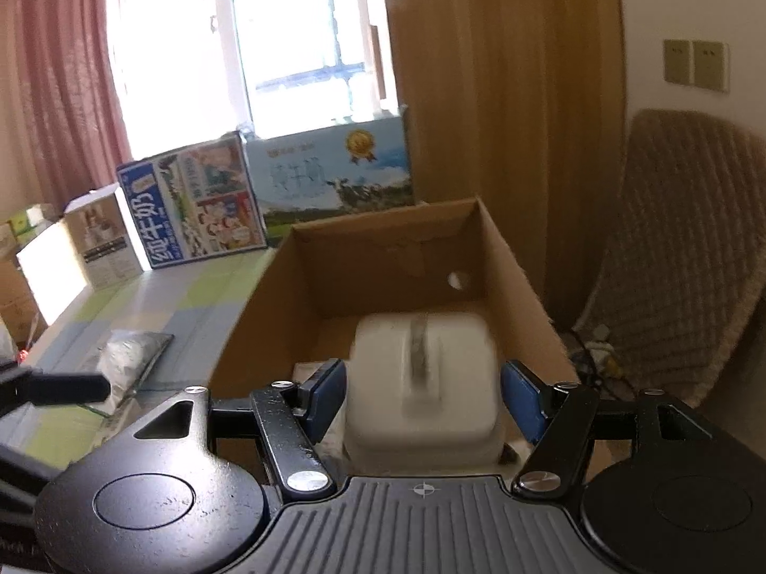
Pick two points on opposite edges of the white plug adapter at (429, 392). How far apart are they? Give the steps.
Actual size ≈ 4.7 cm
Edge pixels: (346, 397), (500, 388)
Size in pixels = √((500 − 346)² + (397 − 388)²) = 154 px
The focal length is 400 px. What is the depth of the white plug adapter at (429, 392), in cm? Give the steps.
Distance from the camera = focal length × actual size ÷ size in pixels = 400 × 4.7 ÷ 154 = 12.2 cm
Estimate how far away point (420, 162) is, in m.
0.741
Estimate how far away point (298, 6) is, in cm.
144.3
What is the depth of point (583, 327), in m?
0.856
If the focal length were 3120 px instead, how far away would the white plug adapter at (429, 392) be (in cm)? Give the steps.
Distance from the camera = focal length × actual size ÷ size in pixels = 3120 × 4.7 ÷ 154 = 95.2 cm
